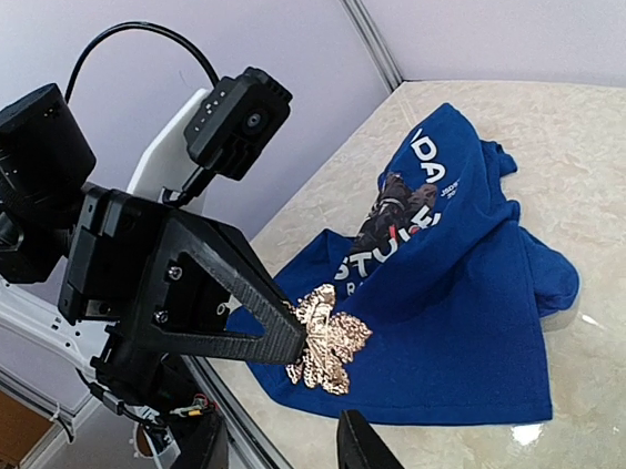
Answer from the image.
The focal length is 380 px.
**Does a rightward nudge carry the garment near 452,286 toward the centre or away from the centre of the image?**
away from the centre

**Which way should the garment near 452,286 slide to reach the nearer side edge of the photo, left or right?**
right

